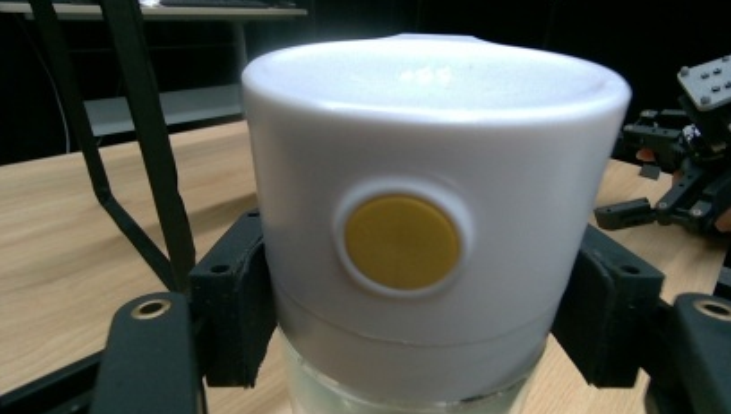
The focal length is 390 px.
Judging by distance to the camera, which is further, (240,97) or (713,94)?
(240,97)

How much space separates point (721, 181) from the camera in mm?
290

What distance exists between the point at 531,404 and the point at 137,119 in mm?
249

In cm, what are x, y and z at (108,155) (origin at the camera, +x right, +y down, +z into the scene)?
(-31.3, -6.3, 46.9)

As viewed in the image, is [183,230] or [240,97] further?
[240,97]

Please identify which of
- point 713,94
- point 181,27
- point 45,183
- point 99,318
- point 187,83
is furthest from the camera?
point 187,83

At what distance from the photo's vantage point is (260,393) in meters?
0.203

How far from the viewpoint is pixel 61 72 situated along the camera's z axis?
31.2 centimetres

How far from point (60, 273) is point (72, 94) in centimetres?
15.1

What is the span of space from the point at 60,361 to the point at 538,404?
26.3 cm

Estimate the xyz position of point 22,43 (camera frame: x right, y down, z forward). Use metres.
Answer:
(-1.350, -0.642, 1.517)

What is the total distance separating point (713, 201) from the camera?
285 millimetres

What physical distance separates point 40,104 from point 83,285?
1855 mm

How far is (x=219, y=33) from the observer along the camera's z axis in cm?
183.7

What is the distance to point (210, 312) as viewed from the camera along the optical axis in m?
0.068

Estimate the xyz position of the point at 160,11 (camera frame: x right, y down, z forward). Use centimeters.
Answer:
(-70.3, -67.0, 132.0)

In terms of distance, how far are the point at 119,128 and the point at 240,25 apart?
2.338 ft

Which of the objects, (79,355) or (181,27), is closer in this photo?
(79,355)

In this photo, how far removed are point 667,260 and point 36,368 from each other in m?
0.449

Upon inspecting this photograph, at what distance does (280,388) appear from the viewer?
20.7 cm

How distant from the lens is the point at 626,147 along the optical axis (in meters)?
0.377

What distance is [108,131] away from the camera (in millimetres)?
1628

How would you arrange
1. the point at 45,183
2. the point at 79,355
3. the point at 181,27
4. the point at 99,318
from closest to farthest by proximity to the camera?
the point at 79,355 → the point at 99,318 → the point at 45,183 → the point at 181,27
